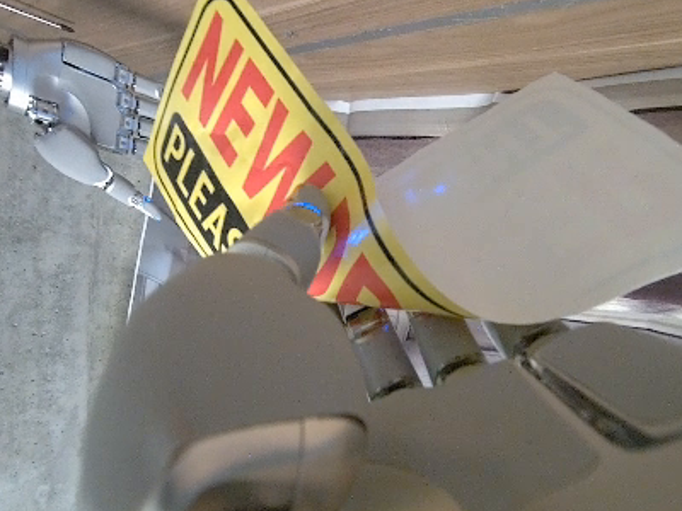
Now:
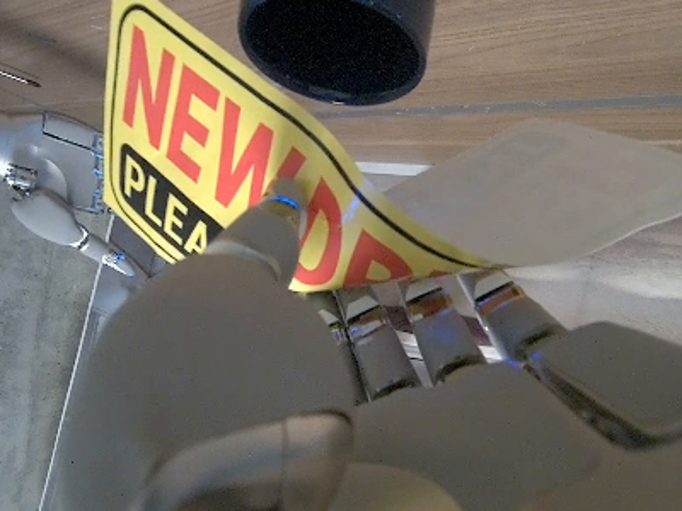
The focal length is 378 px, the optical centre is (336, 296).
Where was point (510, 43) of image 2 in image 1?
out of view
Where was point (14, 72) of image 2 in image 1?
[45, 16]
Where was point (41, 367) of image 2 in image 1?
[96, 329]
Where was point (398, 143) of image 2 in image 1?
[454, 66]
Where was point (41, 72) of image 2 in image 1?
[71, 14]
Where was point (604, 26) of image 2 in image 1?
out of view
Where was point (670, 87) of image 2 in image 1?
out of view
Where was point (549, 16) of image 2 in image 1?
out of view
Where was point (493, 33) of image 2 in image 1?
out of view
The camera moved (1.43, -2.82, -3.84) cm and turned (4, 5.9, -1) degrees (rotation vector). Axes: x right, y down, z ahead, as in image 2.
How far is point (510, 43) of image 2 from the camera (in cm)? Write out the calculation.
In image 1: out of view, so can't triangulate
Depth by eye ≈ 30.1 cm
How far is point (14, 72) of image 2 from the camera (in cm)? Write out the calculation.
In image 1: (45, 16)
Lens distortion: small, but non-square pixels can throw off triangulation
Depth by eye ≈ 52.3 cm
